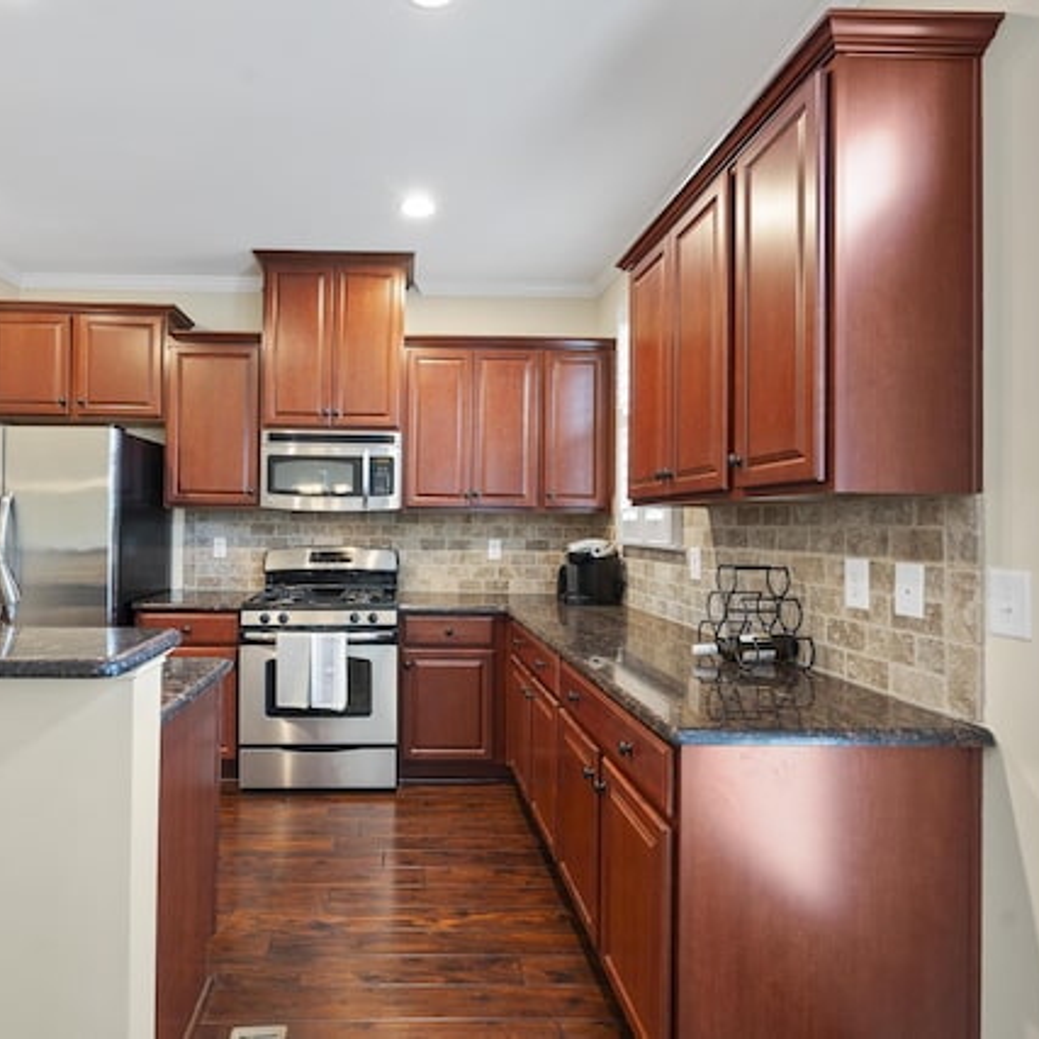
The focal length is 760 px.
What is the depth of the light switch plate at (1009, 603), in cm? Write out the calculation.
Edges: (1009, 568), (1009, 638)
Physical size ≈ 13.3 cm
Apparent size = 638 − 568 = 70 px
Distance from the camera = focal length × physical size / apparent size = 760 × 13.3 / 70 = 144.4 cm
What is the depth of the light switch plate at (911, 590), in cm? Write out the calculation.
Edges: (909, 562), (909, 618)
Physical size ≈ 12.6 cm
Apparent size = 618 − 562 = 56 px
Distance from the camera = focal length × physical size / apparent size = 760 × 12.6 / 56 = 171.0 cm
